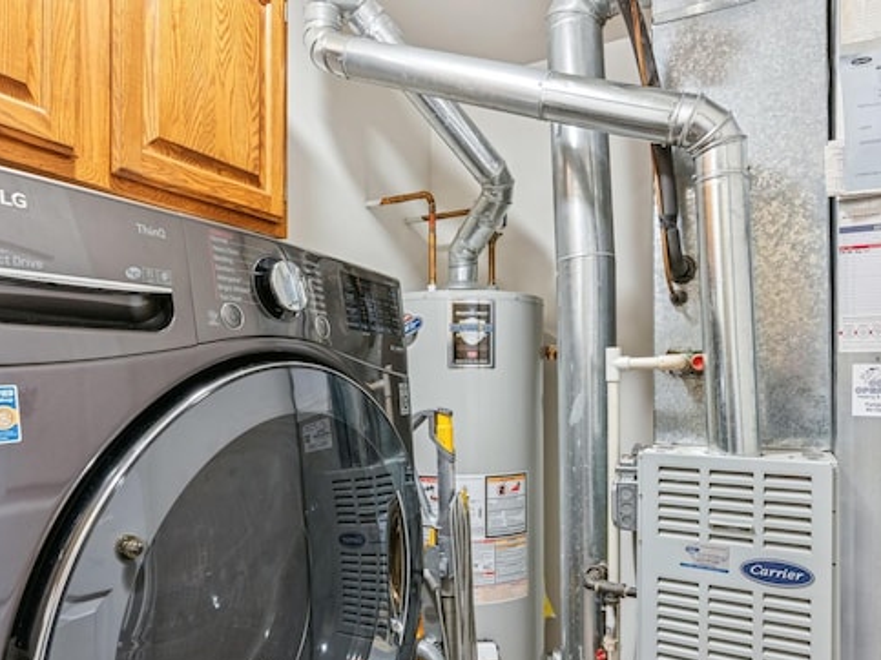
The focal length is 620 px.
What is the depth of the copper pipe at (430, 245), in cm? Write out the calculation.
Edges: (372, 200), (435, 288)
Real size ≈ 35.2 cm
Size in pixels = sqrt((435 - 372)^2 + (288 - 200)^2) = 108 px
Distance = focal length * real size / size in pixels = 620 * 35.2 / 108 = 202.1 cm
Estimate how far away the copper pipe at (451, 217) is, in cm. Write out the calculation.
Edges: (421, 215), (497, 287)
Real size ≈ 34.4 cm
Size in pixels = sqrt((497 - 421)^2 + (287 - 215)^2) = 105 px
Distance = focal length * real size / size in pixels = 620 * 34.4 / 105 = 203.1 cm
